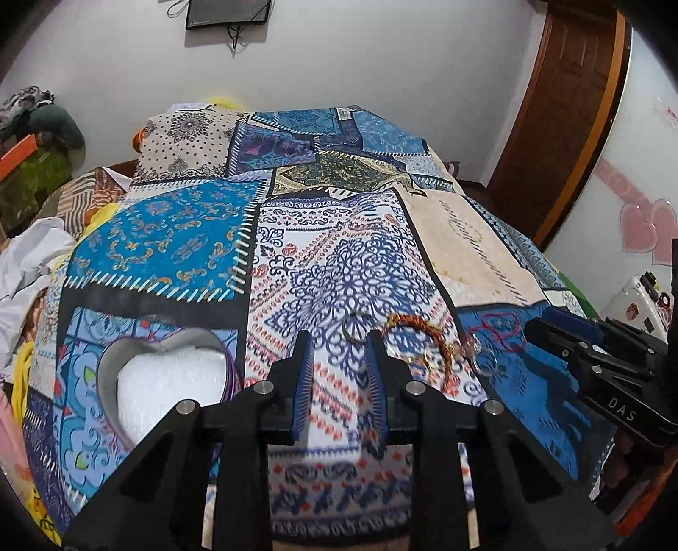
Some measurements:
Need the farther of the point at x=365, y=132 and the point at x=157, y=98 from the camera.
(1) the point at x=365, y=132 (2) the point at x=157, y=98
2
From the camera, how far is the point at x=231, y=133?
(1) 23.7 cm (2) 100.1 cm (3) 48.7 cm (4) 11.5 cm
3
How far from the camera would you say the point at x=176, y=352 is?
(1) 22.6 cm (2) 14.1 cm (3) 36.1 cm
2
Tell me how far it is between the point at x=157, y=98 and the point at x=176, y=352.
(1) 584.4 cm (2) 72.9 cm (3) 292.0 cm (4) 145.9 cm
4
